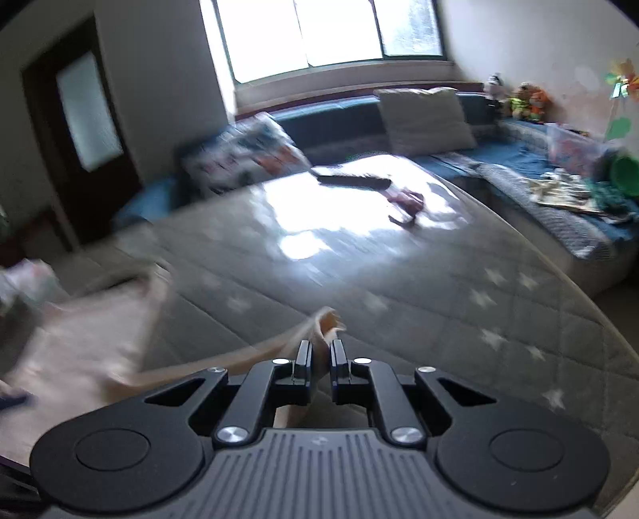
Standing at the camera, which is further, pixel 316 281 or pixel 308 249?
pixel 308 249

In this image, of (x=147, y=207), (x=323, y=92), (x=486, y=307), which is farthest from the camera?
(x=323, y=92)

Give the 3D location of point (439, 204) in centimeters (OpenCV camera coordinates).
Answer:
(17.6, -10.8, 40.4)

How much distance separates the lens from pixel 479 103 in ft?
5.323

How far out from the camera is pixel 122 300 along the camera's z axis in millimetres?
366

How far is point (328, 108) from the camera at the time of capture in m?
1.638

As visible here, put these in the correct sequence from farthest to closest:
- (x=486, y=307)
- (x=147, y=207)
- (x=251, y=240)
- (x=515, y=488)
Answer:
1. (x=147, y=207)
2. (x=251, y=240)
3. (x=486, y=307)
4. (x=515, y=488)

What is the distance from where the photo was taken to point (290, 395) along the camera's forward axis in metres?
0.092

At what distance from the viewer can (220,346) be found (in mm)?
264

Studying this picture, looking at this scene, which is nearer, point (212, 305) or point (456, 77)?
point (212, 305)

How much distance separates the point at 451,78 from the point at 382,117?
4.304 feet

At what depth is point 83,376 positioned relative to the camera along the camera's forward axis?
10.00 inches

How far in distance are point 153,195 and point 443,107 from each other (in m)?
1.820

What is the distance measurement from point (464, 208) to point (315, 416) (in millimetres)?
345

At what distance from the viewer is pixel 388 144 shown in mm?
1775

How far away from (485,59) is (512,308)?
8.332 feet

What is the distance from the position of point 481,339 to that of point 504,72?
2.393 metres

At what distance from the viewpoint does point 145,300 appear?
354mm

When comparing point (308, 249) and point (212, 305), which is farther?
point (308, 249)

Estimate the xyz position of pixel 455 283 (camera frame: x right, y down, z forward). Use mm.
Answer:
(133, 6, 269)

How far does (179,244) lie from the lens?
0.473 m

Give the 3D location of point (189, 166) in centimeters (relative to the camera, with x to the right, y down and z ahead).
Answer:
(-75.3, -64.3, 152.2)

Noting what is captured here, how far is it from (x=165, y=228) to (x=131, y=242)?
0.296 ft
